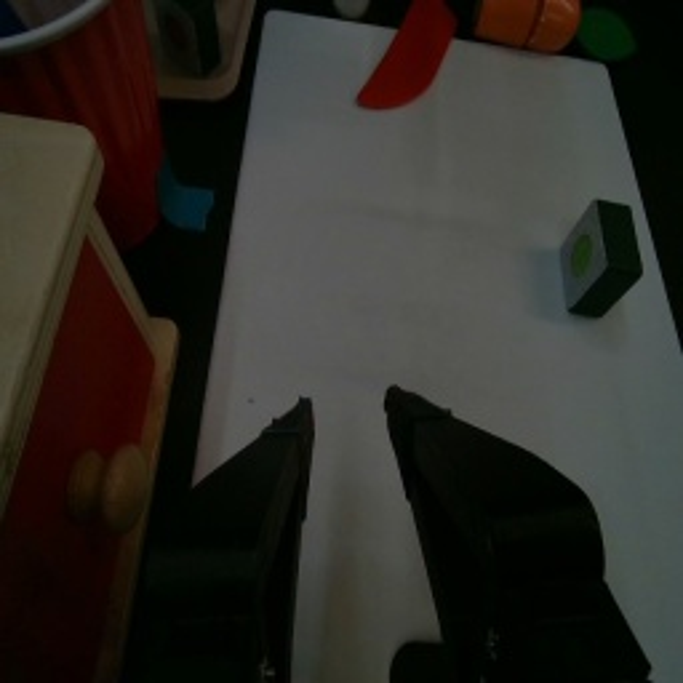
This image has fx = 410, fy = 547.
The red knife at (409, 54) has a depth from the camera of 0.295 m.
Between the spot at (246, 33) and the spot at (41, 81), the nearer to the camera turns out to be the spot at (41, 81).
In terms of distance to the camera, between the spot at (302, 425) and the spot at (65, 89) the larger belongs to the spot at (65, 89).
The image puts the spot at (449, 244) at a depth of 0.245 m.
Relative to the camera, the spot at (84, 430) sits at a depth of 0.141 m.
